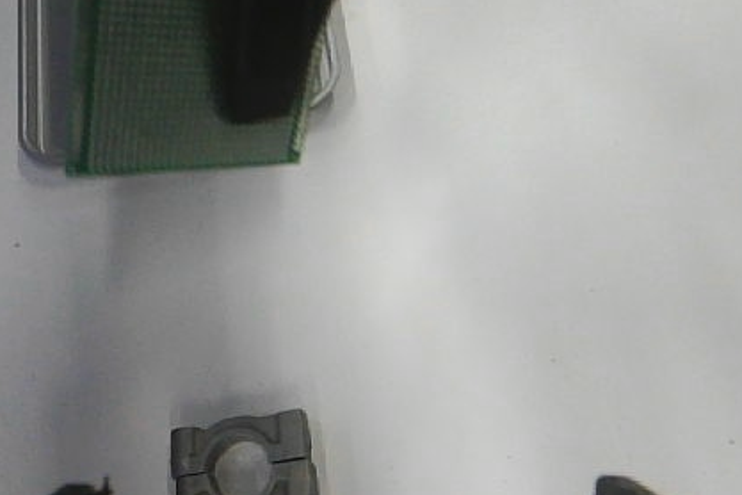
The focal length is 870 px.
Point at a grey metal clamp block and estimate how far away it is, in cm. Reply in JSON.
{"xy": [242, 470], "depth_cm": 33.0}
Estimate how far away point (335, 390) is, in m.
0.336
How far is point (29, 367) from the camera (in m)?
0.364
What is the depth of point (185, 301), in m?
0.361
